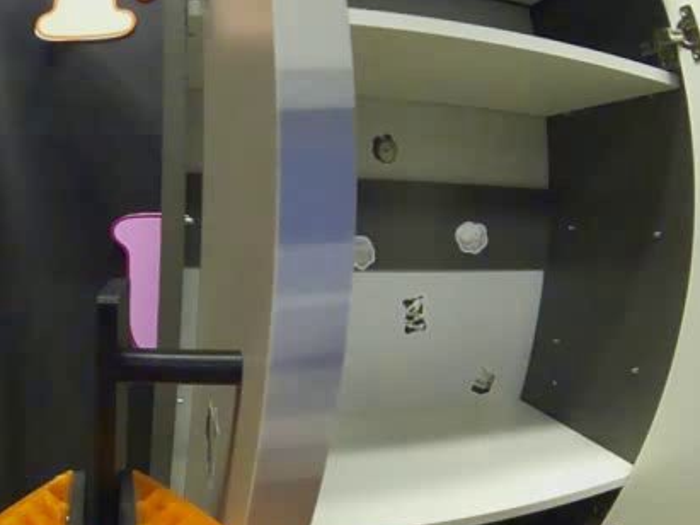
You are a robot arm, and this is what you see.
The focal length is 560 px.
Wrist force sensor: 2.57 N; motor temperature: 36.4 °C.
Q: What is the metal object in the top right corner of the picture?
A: It is a cabinet door hinge.
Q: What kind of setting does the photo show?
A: It shows the inside of an open cabinet with white shelves and dark side panels.
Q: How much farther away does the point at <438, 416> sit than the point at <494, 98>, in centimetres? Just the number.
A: 9.6
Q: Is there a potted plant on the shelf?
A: No, there is no potted plant on the shelf.
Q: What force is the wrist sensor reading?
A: The wrist force sensor reads 2.57 N.
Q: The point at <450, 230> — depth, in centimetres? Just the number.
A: 69.9
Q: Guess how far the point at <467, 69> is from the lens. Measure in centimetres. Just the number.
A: 46.0
